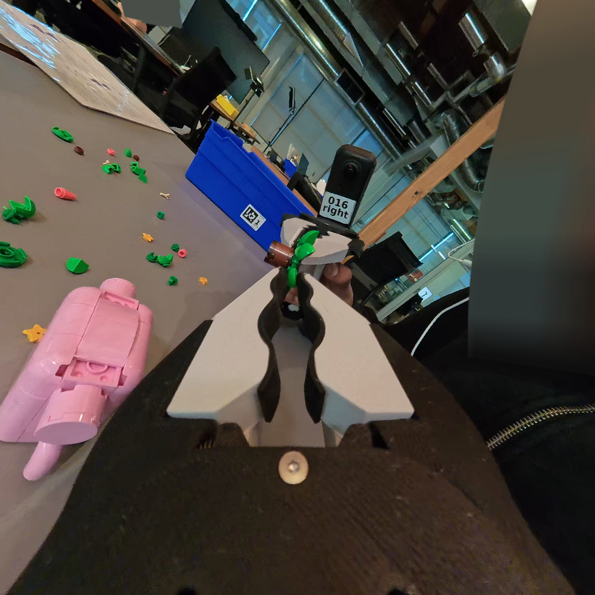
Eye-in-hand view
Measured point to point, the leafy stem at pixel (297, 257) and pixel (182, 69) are 335.2 centimetres apart.
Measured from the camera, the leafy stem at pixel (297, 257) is 16.0 centimetres away.
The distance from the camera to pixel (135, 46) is 189.2 centimetres.
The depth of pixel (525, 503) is 15.3 centimetres.
